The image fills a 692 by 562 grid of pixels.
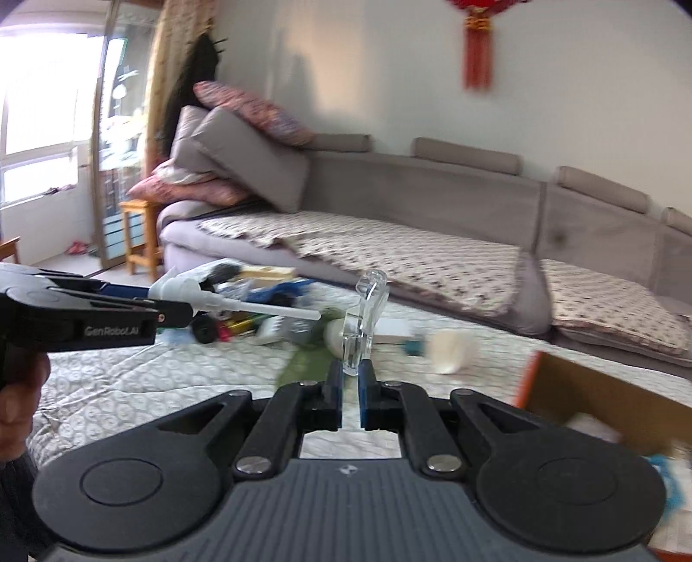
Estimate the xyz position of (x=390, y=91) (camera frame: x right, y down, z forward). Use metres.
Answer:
(0.195, -1.042, 1.389)

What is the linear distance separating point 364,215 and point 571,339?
3.631ft

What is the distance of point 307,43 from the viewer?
1431 millimetres

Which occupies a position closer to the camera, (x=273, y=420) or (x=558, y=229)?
(x=273, y=420)

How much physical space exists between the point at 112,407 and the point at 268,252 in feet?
2.625

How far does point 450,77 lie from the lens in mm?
1250

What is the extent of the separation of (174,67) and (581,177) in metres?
2.262

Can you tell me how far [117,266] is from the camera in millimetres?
1640

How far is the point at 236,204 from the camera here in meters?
1.363

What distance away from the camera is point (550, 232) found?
48.15 inches

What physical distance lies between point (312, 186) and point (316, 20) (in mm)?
1059

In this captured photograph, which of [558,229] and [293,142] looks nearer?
[558,229]

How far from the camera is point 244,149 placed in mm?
1242

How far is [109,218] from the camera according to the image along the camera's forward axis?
61.44 inches

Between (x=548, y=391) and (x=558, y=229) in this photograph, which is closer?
(x=548, y=391)

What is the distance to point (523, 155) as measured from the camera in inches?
49.21

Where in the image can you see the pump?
[194, 294]

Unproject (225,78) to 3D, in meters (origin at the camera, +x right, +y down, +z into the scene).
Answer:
(-0.866, -1.492, 1.708)
